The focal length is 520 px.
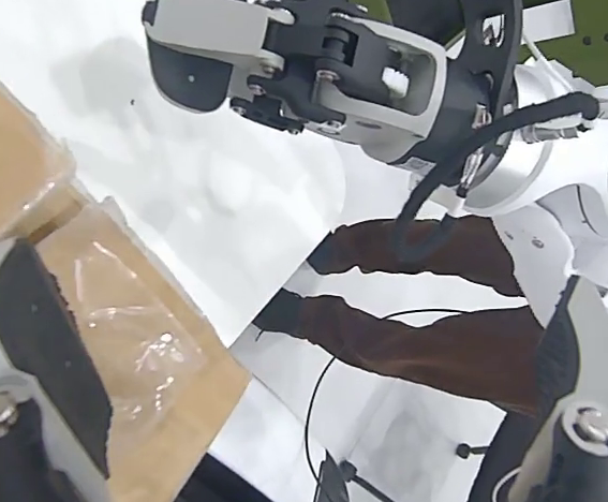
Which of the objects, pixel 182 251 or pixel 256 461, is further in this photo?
pixel 256 461

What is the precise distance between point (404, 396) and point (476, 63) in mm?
1593

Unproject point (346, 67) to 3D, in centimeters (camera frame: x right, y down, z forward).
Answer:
(1.7, -7.1, 19.6)

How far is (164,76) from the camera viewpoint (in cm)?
20.5

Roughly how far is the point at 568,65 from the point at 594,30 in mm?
54

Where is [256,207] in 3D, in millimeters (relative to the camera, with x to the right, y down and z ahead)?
(-41, -38, 449)

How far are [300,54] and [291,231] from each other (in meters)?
0.293

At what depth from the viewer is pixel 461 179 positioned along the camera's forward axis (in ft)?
0.808

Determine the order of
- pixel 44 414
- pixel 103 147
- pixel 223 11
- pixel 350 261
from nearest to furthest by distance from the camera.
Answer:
pixel 44 414
pixel 223 11
pixel 103 147
pixel 350 261

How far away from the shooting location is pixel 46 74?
12.41 inches

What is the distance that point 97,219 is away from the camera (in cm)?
16.7

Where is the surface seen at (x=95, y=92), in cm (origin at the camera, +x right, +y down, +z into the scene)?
(-13.8, -10.5, 33.9)

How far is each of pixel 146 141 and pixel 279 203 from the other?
0.139 metres

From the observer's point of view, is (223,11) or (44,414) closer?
(44,414)

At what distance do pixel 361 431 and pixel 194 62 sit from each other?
1517 mm

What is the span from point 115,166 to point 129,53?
3.13 inches

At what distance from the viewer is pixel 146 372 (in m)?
0.189

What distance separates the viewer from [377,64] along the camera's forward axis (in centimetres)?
20.2

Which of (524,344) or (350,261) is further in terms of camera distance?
(350,261)

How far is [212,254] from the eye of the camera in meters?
0.419

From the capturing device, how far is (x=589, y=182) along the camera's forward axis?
249mm

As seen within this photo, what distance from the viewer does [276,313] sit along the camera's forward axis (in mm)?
1225

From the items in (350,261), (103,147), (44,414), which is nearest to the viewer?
(44,414)
